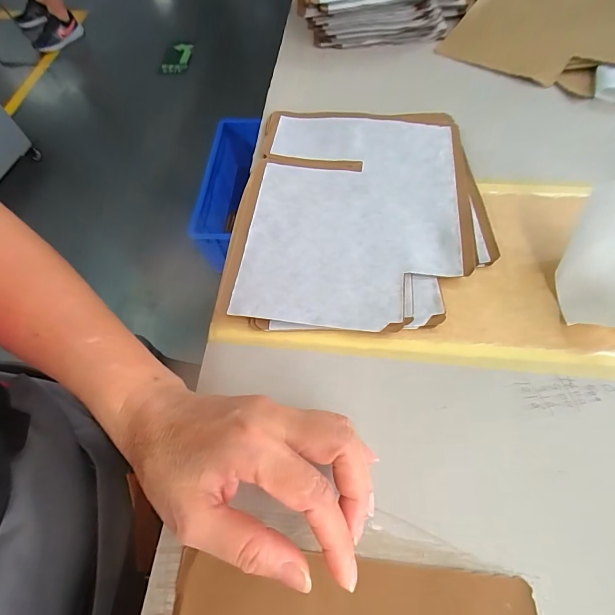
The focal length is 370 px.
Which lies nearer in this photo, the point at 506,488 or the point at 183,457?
the point at 183,457

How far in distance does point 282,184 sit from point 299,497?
0.267 meters

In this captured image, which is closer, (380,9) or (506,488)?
(506,488)

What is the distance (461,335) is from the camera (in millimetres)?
271

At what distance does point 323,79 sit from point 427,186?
237 millimetres

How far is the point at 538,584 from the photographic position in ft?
0.658

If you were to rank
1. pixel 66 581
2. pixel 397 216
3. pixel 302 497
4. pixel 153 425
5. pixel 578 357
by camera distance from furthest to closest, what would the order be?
pixel 397 216 → pixel 578 357 → pixel 66 581 → pixel 153 425 → pixel 302 497

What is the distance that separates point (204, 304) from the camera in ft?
7.306

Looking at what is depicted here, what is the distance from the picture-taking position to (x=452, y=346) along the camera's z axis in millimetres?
267

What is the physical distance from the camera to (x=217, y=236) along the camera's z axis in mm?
1017

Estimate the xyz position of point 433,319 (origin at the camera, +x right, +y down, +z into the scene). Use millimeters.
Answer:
(93, 9, 275)

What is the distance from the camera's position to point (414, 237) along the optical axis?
310 millimetres

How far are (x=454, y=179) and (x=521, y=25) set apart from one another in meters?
0.286

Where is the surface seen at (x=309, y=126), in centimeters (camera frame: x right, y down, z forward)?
(0.2, -18.6, 38.4)

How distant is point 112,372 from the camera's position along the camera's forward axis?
0.219 m

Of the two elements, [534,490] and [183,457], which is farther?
[534,490]

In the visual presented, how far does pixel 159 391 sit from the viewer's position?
0.222 metres

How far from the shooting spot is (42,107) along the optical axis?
2028 mm

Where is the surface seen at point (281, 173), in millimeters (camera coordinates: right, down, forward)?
(-25, -127, 354)

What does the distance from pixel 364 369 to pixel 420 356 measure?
41 mm

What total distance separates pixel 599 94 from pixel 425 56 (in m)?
0.187

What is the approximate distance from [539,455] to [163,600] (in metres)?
0.235

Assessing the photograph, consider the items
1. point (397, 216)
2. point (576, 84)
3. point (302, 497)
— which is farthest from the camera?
point (576, 84)
